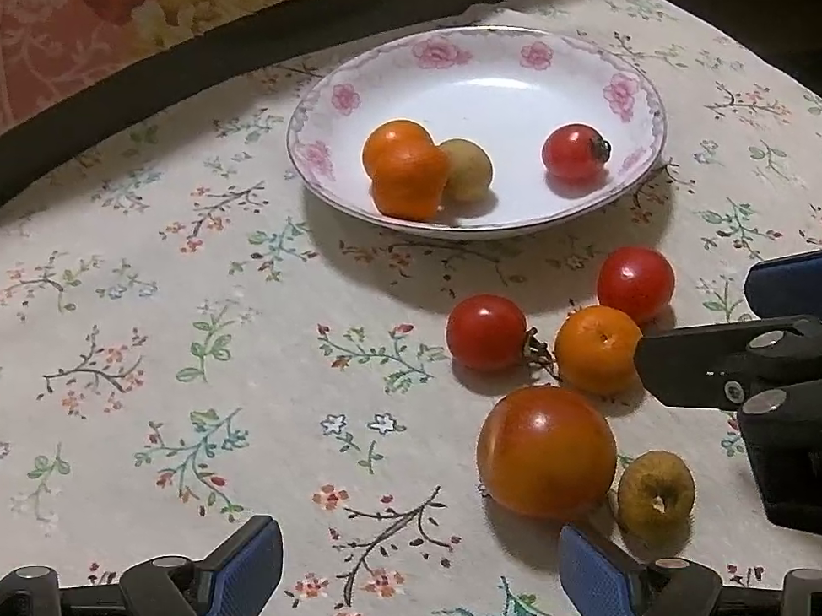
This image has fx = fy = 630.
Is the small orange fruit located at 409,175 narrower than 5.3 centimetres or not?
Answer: Yes
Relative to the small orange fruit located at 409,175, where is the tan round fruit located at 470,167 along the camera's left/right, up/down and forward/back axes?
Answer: Right: 2.6 centimetres / up: 1.1 centimetres / forward: 2.0 centimetres
